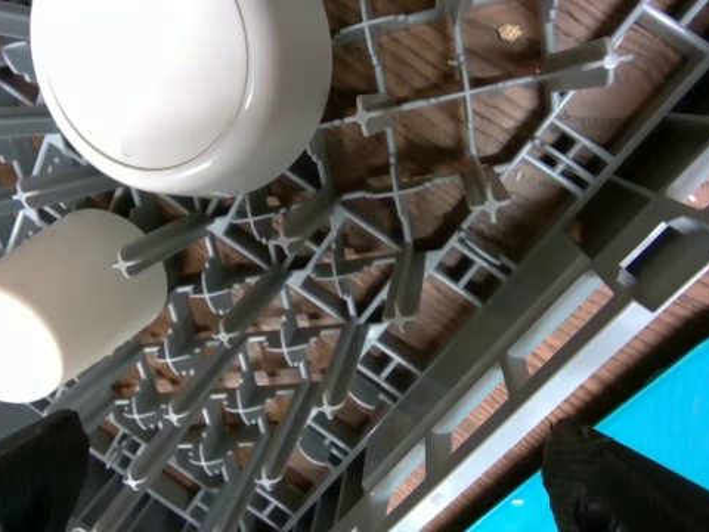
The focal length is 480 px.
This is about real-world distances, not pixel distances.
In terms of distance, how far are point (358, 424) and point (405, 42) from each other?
0.219 m

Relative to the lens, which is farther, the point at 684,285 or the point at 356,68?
the point at 356,68

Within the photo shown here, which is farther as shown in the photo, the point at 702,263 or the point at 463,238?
the point at 463,238

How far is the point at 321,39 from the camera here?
18.8 cm

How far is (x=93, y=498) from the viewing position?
12.30 inches

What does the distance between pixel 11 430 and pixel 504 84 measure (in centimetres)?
36.2

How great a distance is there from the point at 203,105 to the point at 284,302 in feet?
0.438

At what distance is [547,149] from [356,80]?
0.099 meters

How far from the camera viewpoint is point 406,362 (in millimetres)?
278

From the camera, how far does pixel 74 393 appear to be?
0.853ft

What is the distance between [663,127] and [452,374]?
0.474ft

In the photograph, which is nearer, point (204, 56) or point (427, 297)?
point (204, 56)

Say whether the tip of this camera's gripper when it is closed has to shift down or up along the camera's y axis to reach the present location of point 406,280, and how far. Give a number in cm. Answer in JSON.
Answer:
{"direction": "up", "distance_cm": 2.8}

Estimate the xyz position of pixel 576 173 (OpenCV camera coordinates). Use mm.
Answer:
(107, -45, 241)

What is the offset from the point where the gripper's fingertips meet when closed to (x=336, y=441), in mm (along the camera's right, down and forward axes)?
(-4, 74, 201)

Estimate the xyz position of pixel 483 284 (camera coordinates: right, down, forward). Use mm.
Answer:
(68, 10, 262)

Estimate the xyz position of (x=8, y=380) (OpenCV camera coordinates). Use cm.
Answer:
(-14.8, 4.9, 19.2)

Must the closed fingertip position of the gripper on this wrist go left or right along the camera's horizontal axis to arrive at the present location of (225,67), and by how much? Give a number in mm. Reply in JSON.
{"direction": "left", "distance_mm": 36}

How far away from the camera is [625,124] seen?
23.4cm

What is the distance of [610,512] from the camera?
79 millimetres

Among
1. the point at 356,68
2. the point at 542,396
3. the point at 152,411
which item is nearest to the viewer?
the point at 542,396

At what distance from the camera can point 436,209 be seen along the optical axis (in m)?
0.255

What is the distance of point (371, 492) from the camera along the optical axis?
24.5 cm

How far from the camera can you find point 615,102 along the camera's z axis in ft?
0.760

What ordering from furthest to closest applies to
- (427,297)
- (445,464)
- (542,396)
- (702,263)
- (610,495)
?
(427,297)
(445,464)
(542,396)
(702,263)
(610,495)

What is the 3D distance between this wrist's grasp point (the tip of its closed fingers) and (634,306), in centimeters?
11.7

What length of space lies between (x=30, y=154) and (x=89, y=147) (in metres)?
0.135
